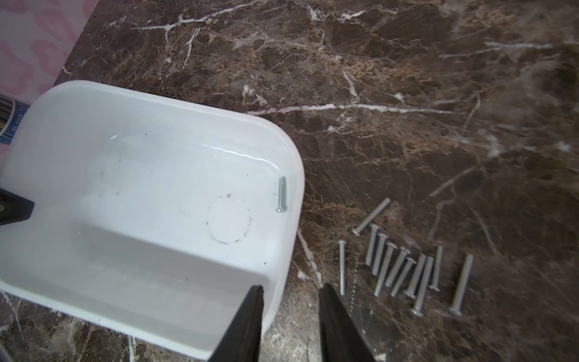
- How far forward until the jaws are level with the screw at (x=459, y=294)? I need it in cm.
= 3.9
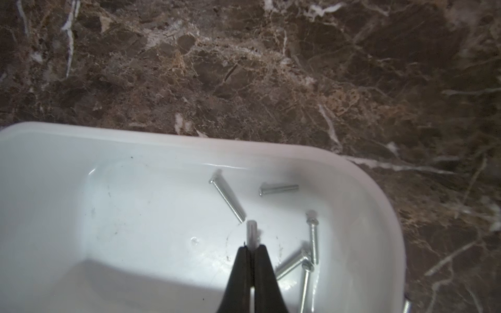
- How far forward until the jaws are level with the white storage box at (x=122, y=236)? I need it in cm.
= 5.3
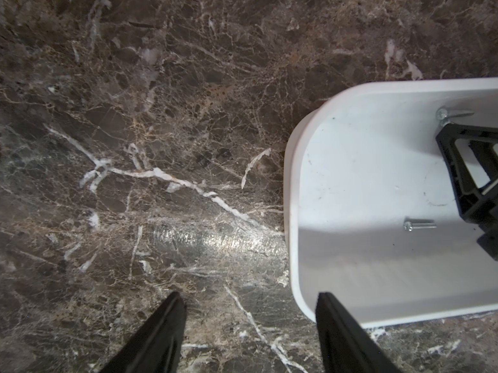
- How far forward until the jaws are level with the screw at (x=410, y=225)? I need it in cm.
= 10.8
